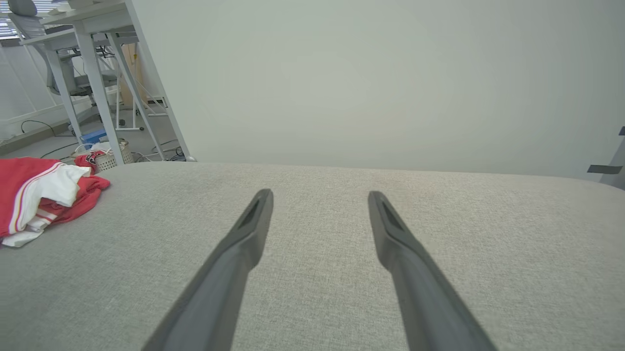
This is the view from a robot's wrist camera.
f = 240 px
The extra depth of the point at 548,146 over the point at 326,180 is 103 millimetres.
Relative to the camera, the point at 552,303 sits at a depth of 197 millimetres.
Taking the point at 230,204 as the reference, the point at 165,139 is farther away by 1505 millimetres.
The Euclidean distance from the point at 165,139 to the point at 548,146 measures 2162 millimetres.
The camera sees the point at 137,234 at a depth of 322 millimetres.
